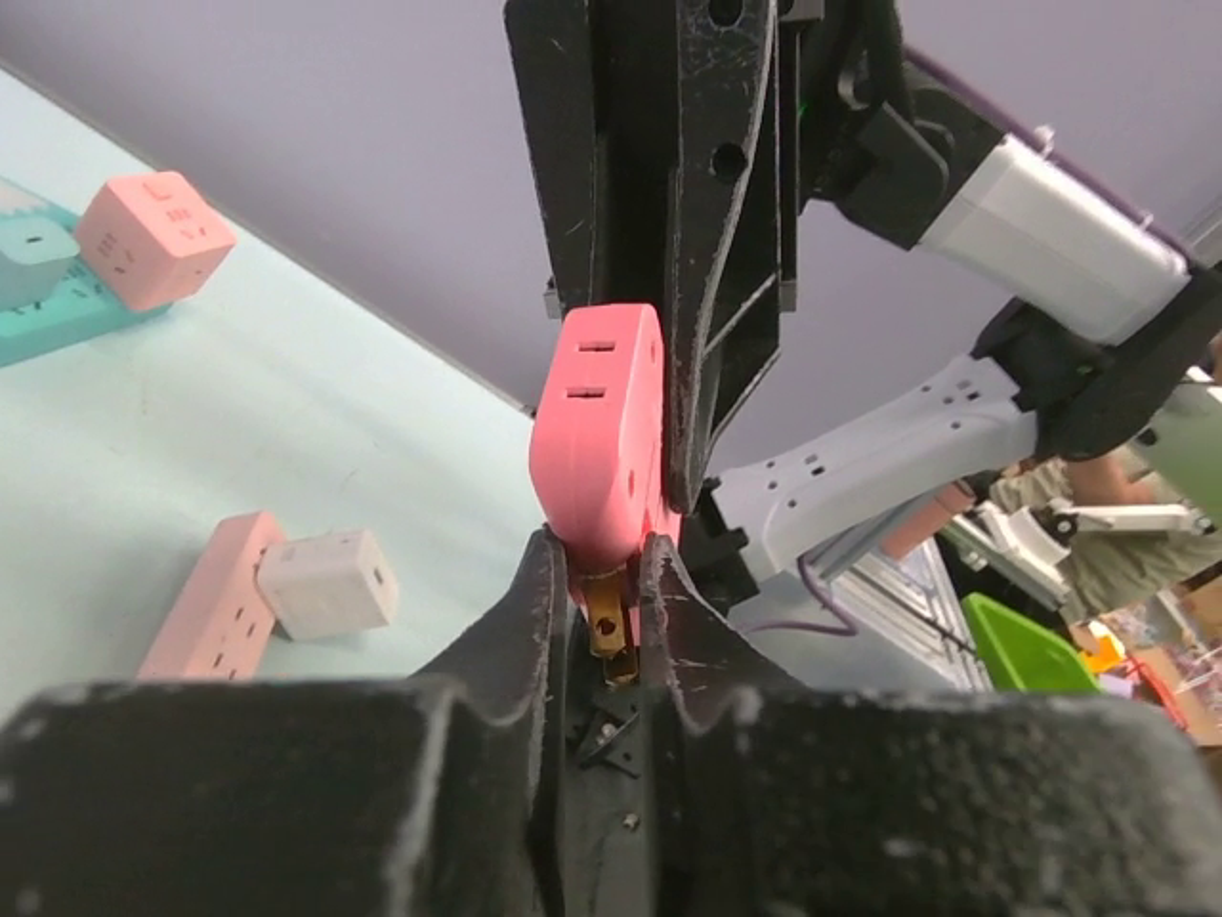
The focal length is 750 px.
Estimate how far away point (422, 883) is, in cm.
3.5
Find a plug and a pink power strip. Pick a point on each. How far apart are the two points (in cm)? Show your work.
Plug: pixel (329, 583), depth ≈ 38.8 cm
Pink power strip: pixel (214, 635), depth ≈ 34.8 cm
Offset in the image plane ≈ 4.2 cm
Depth offset = 38.8 - 34.8 = 4.0 cm
Total distance = √(offset in the image plane² + depth offset²) = √(4.2² + 4.0²) = 5.8 cm
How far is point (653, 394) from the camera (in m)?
0.158
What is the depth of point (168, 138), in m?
0.702
